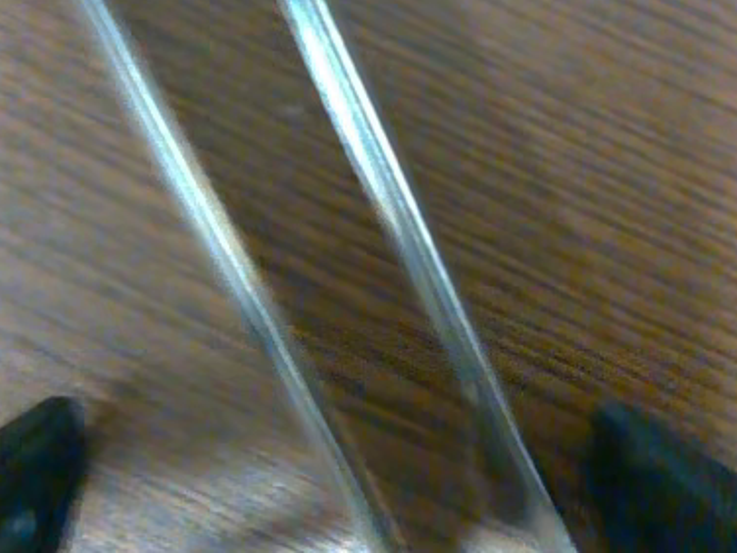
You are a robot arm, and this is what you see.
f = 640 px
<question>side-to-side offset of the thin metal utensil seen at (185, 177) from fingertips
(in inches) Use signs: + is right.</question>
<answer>-0.9</answer>
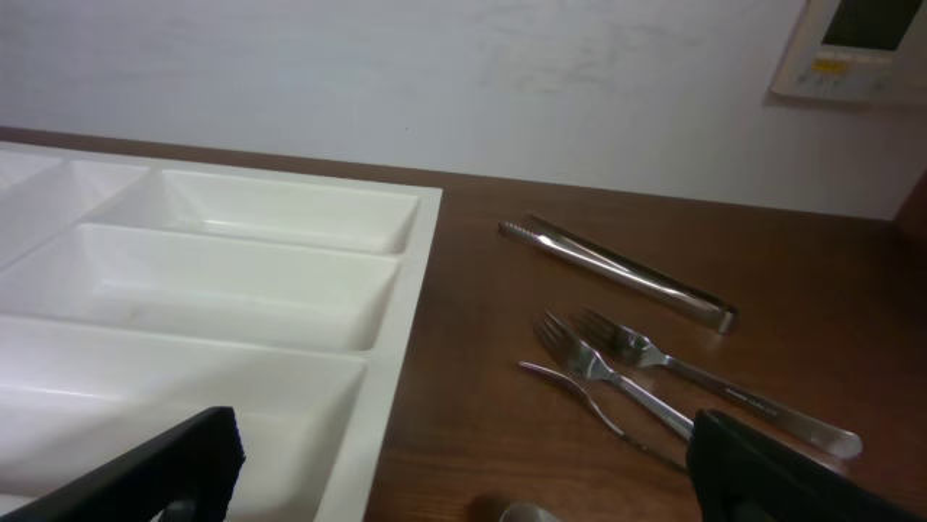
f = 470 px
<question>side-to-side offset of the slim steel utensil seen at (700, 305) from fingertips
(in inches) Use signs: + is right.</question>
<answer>+7.9</answer>
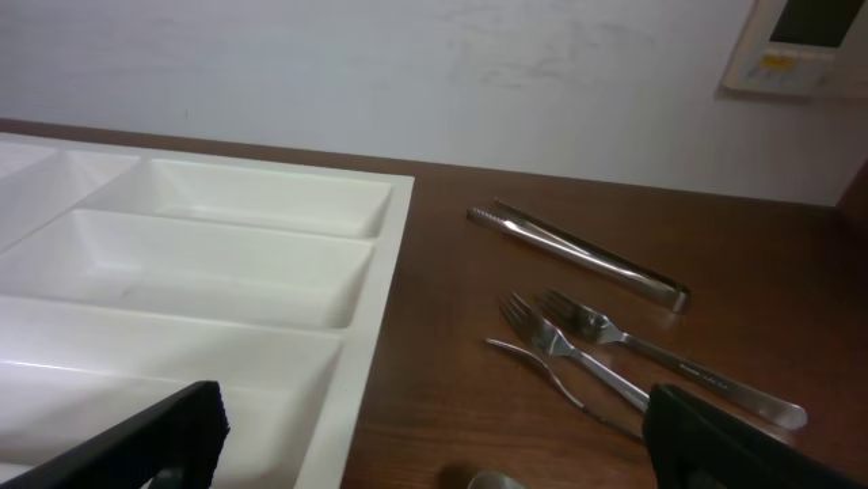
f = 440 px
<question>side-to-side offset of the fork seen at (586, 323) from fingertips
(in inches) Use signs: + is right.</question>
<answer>+4.8</answer>
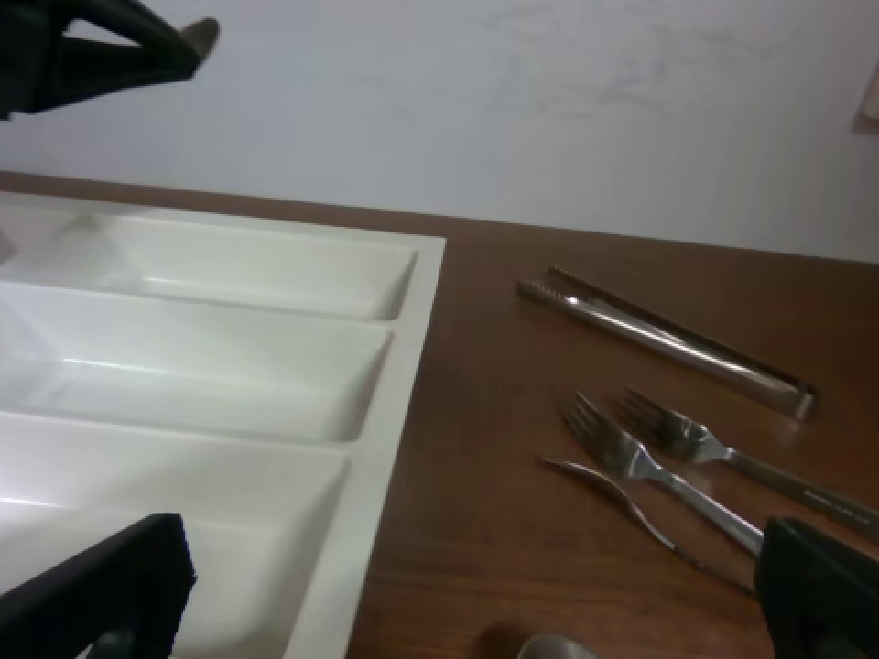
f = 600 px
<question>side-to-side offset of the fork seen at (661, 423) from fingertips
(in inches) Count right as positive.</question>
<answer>+4.5</answer>
